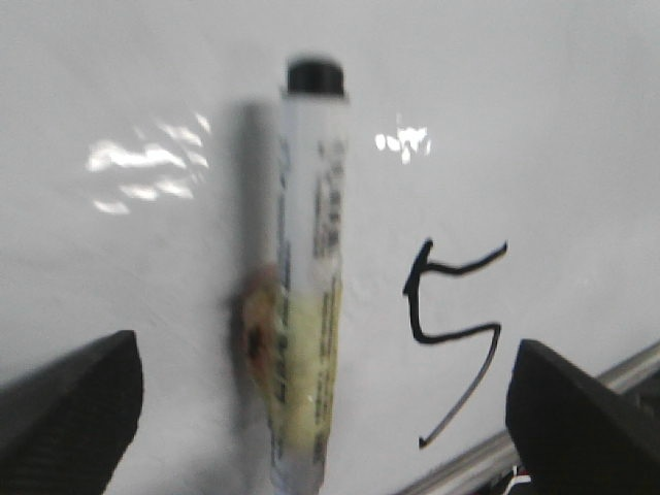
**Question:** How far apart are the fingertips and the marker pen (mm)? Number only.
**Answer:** 59

